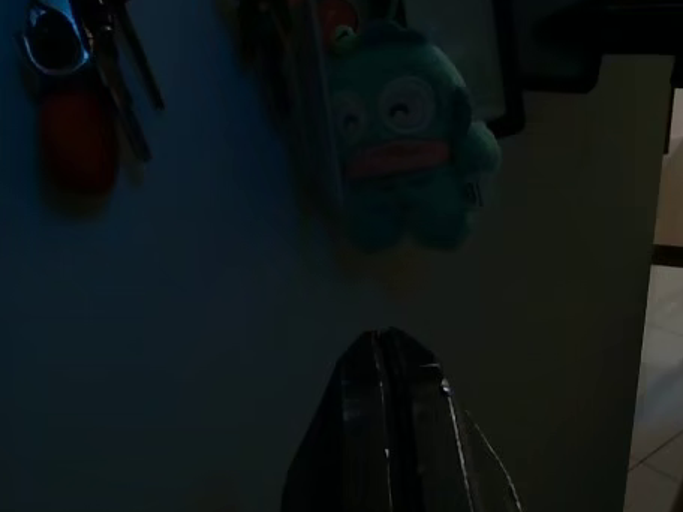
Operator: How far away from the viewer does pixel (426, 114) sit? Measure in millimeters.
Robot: Maybe 261 millimeters.
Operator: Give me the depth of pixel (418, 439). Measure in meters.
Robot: It's 0.078 meters away.
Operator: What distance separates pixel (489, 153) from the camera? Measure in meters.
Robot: Pixel (489, 153) sits about 0.263 meters away.
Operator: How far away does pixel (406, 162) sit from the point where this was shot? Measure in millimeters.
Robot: Maybe 265 millimeters.
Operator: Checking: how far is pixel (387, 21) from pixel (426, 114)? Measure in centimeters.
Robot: Approximately 4.4 centimeters.
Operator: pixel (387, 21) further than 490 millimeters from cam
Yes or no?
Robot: No.
